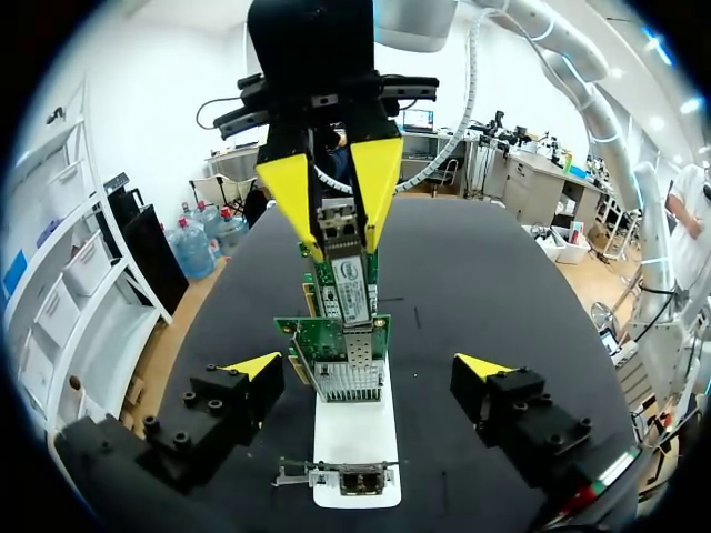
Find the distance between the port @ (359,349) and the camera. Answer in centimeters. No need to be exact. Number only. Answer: 13
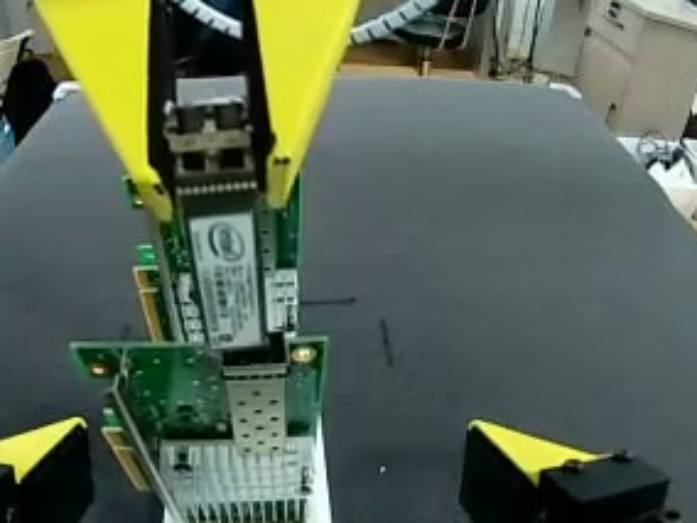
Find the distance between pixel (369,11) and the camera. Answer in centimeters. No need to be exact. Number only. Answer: 242
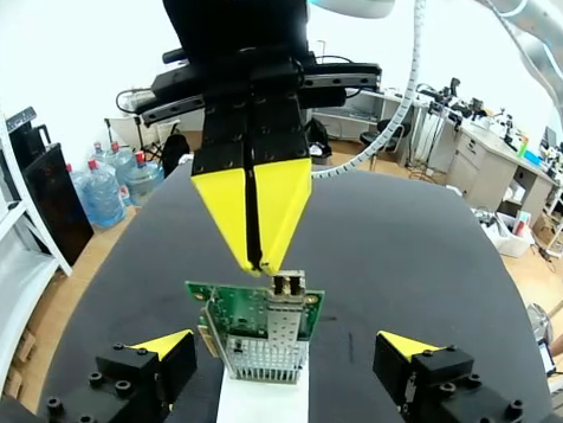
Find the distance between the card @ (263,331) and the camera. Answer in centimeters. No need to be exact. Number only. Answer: 12
